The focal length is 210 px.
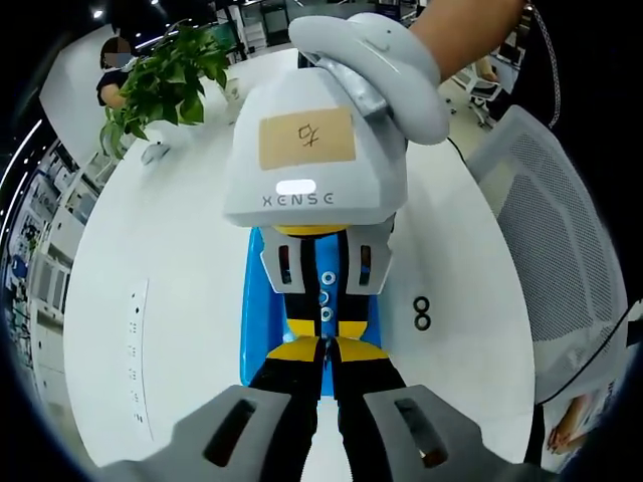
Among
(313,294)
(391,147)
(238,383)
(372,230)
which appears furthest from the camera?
(238,383)

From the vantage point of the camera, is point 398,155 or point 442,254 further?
point 442,254

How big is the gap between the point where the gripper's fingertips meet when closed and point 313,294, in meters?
0.037

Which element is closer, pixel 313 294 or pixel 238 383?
pixel 313 294

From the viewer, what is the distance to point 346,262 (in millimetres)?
139

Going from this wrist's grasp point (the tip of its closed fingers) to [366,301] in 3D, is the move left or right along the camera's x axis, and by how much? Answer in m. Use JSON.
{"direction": "right", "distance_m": 0.024}

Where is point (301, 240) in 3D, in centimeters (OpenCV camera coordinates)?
(-1.5, -0.1, 13.2)

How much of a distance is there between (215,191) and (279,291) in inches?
11.02

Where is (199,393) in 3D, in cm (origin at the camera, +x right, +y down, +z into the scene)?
(-15.7, 18.9, 17.8)

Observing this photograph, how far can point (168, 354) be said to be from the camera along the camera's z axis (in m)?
0.202

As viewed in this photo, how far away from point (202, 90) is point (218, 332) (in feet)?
1.660

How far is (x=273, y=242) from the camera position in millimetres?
133

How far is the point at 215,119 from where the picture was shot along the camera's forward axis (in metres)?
0.495

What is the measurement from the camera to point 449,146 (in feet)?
1.093

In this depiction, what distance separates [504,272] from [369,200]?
288 millimetres

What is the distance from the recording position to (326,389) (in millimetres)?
145

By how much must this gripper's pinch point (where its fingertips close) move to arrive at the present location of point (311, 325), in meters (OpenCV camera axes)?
(-0.013, 0.003, 0.030)

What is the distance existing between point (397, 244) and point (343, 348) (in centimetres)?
18.1

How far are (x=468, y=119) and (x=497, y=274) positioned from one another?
2275mm

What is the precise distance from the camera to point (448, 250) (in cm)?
23.8

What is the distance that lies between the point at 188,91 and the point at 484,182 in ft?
2.077

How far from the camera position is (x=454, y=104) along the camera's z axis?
1705 mm

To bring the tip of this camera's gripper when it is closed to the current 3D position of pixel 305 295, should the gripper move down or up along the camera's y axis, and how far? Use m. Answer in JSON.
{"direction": "up", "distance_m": 0.021}

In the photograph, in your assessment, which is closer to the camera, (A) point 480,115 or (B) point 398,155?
(B) point 398,155

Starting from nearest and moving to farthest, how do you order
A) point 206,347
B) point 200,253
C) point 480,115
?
point 206,347, point 200,253, point 480,115

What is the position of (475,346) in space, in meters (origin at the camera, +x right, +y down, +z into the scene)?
(0.173, 0.122, 0.176)

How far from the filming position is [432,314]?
205 millimetres
